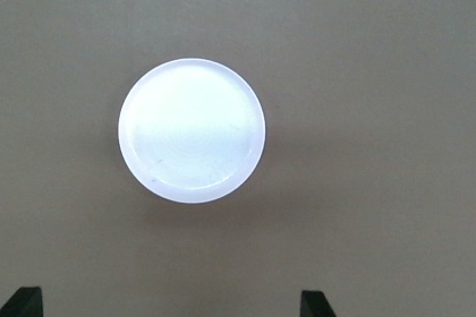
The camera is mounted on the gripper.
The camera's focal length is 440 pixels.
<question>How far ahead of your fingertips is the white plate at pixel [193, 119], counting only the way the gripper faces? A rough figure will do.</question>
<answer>0.40 m</answer>
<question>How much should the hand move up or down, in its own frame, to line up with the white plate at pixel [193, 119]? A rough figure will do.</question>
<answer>up: 0.04 m</answer>
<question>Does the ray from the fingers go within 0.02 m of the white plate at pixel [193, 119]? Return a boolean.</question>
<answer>false</answer>
